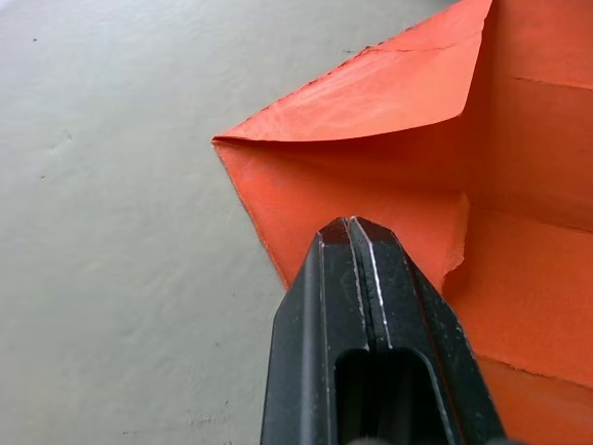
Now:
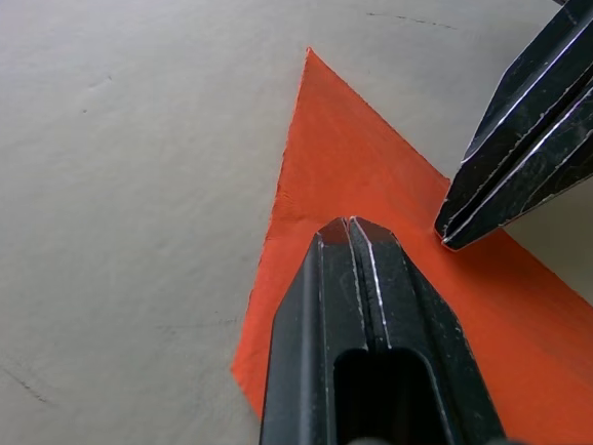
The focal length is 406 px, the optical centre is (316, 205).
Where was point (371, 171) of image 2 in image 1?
hidden
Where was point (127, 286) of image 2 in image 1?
[91, 384]
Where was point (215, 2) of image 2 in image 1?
[183, 46]
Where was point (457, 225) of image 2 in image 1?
moved
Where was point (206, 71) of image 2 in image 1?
[174, 124]
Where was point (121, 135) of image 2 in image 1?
[83, 204]
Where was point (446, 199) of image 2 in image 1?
moved
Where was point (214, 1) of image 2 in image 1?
[182, 45]
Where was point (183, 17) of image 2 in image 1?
[148, 65]
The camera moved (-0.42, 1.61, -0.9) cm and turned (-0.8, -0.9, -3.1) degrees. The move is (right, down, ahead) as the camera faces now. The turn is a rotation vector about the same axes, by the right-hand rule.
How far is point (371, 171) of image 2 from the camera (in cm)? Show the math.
Match in image 1: hidden, so can't triangulate
Depth ≈ 11.6 cm
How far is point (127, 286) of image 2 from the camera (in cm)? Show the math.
Match in image 1: (91, 384)
Lens distortion: small
Without the rotation = (91, 384) rotated by (0.8, 0.9, 3.1) degrees = (92, 364)
Parallax in y = 364 − 286 = 78 px
Pixels from centre = 364 − 205 = 159 px
Depth = (focal length × move down − pixels from centre × move ahead) / parallax = (406 × 1.61 − 159 × (-0.9)) / 78 = (653.66 − (-143.1)) / 78 = 796.76 / 78 = 10.2 cm
